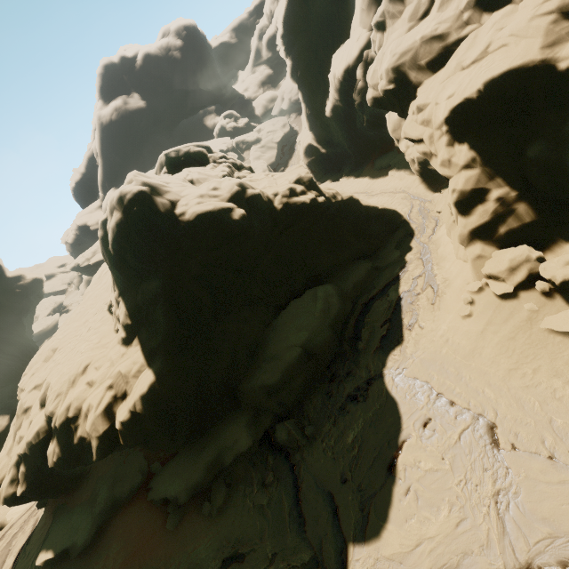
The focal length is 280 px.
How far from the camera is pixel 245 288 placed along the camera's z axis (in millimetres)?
15055

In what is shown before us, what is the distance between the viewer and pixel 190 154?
1802 cm

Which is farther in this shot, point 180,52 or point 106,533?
point 180,52

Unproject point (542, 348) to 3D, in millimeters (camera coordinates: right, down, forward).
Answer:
(7908, 1974, 8711)

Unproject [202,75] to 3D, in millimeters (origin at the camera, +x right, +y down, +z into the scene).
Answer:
(-22854, -58185, 79062)

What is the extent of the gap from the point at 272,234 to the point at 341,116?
23795 millimetres

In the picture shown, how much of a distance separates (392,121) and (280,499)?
25047mm

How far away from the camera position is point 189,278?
1289 cm

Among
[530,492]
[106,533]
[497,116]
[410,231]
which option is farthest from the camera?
[410,231]

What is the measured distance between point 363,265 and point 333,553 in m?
12.8

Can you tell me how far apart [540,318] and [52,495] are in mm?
23745

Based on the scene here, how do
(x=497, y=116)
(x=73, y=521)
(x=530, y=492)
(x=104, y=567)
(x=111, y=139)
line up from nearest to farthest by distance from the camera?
(x=530, y=492) < (x=497, y=116) < (x=104, y=567) < (x=73, y=521) < (x=111, y=139)

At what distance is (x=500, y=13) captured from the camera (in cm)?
1066

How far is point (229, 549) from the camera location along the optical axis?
1002cm

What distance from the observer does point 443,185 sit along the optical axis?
2014cm

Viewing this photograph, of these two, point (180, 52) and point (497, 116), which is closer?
point (497, 116)

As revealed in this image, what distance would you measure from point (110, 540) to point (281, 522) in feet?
28.1

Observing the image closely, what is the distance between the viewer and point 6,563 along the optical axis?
1638cm

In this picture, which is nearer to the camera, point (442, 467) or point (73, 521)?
point (442, 467)

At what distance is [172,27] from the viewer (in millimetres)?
78125

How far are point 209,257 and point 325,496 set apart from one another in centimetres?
1008

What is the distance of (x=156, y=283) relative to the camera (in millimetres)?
11617

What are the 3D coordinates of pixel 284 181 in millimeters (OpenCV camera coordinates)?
(25, -5690, 15766)
